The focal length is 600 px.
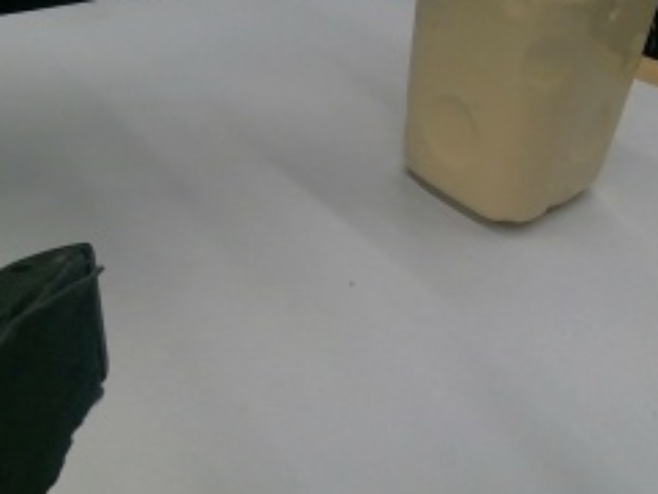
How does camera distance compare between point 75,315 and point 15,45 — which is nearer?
point 75,315

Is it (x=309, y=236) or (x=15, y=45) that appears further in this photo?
(x=15, y=45)

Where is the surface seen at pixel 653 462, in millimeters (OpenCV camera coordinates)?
(103, 68, 188)

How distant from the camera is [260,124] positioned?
0.354m

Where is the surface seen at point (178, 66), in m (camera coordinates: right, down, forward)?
(-0.106, -0.127, 0.415)

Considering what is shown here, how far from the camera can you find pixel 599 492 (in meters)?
0.180

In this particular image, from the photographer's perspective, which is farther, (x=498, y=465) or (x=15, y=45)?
(x=15, y=45)

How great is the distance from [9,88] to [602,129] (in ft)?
1.172

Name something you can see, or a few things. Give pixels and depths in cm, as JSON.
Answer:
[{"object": "cup", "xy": [528, 83], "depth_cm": 22.7}]

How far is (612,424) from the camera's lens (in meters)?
0.198

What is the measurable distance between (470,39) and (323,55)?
0.216m

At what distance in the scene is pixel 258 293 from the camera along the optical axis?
0.245m

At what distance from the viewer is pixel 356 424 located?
19.8 centimetres

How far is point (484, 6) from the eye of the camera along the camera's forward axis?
22.4cm

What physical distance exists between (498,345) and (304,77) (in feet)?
0.818

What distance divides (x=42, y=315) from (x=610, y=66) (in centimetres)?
23.9

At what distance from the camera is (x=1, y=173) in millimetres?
310

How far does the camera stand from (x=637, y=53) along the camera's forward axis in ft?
0.817
